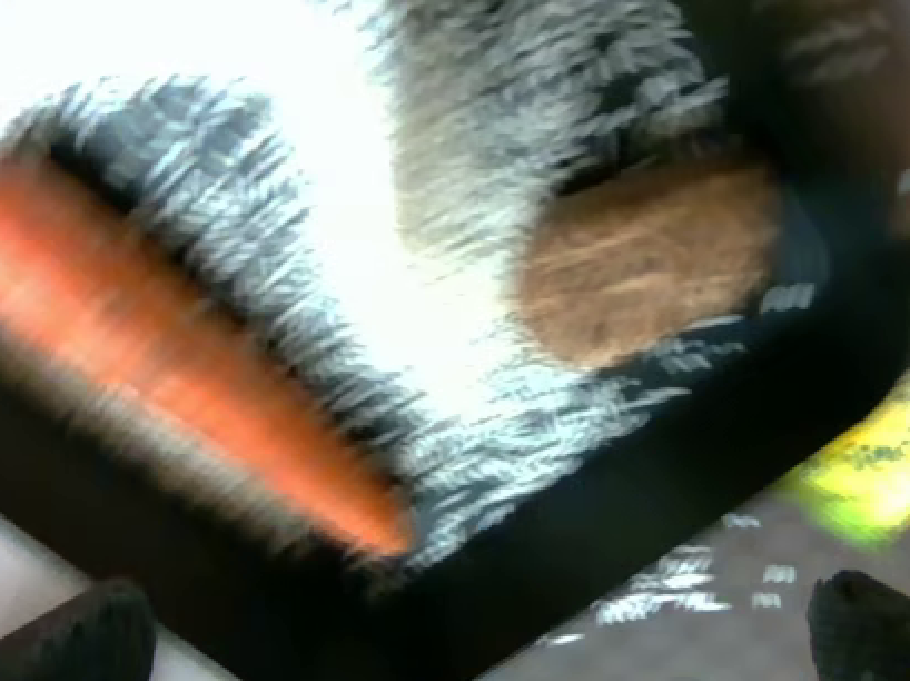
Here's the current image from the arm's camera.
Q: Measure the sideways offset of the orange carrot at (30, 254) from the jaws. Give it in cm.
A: Something like 9.1 centimetres left.
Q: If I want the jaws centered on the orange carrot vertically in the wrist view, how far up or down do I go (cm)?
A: It's 2.7 centimetres up.
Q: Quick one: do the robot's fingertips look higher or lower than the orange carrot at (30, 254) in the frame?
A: The robot's fingertips are lower in the frame.
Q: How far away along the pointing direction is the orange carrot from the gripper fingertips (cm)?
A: Something like 6.9 centimetres.
